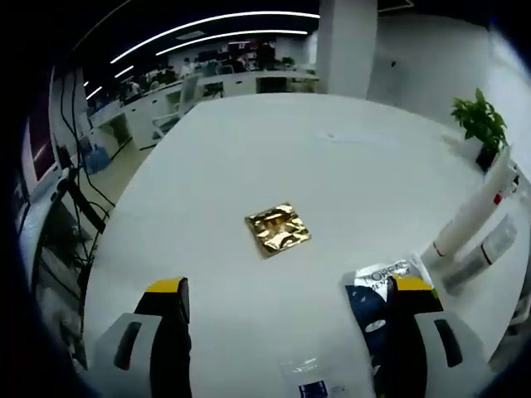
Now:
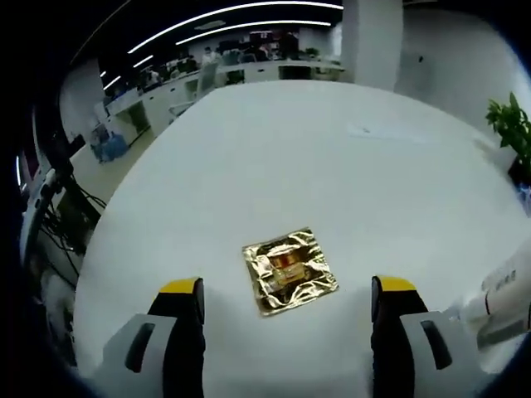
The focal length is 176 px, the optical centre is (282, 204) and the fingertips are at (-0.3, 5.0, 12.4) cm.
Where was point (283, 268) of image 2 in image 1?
[273, 227]
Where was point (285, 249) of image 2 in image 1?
[274, 216]
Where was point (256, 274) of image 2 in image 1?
[256, 232]
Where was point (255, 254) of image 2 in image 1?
[254, 221]
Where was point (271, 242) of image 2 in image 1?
[264, 212]
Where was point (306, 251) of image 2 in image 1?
[288, 216]
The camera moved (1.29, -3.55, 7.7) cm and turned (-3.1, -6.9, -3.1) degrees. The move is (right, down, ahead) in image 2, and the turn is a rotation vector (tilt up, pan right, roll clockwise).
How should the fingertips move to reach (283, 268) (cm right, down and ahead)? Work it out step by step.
In image 1: (273, 227)
Lens distortion: small
With the camera's turn undone = (273, 227) rotated by (3.1, 6.9, 3.1) degrees = (293, 217)
Shift in y = 217 - 268 = -51 px
Pixels from centre = 217 - 204 = 13 px
Depth = (focal length * move down - pixels from centre * move ahead) / shift = (176 * (-3.55) - 13 * 7.7) / (-51) = (-624.8 - 100.1) / (-51) = -724.9 / (-51) = 14.2 cm
Right of the camera ≈ 0.1 cm
Down from the camera ≈ 5.4 cm
Offset = (right, down, depth) - fingertips = (0.1, 5.4, 14.2) - (-0.3, 5.0, 12.4) = (0.4, 0.4, 1.8) cm
Between the fingers? no
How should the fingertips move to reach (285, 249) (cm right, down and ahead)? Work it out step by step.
In image 1: (274, 216)
Lens distortion: small
With the camera's turn undone = (274, 216) rotated by (3.1, 6.9, 3.1) degrees = (295, 207)
Shift in y = 207 - 249 = -42 px
Pixels from centre = 207 - 204 = 3 px
Depth = (focal length * move down - pixels from centre * move ahead) / shift = (176 * (-3.55) - 3 * 7.7) / (-42) = (-624.8 - 23.1) / (-42) = -647.9 / (-42) = 15.4 cm
Right of the camera ≈ 0.3 cm
Down from the camera ≈ 4.1 cm
Offset = (right, down, depth) - fingertips = (0.3, 4.1, 15.4) - (-0.3, 5.0, 12.4) = (0.6, -0.9, 3.0) cm
Between the fingers? no
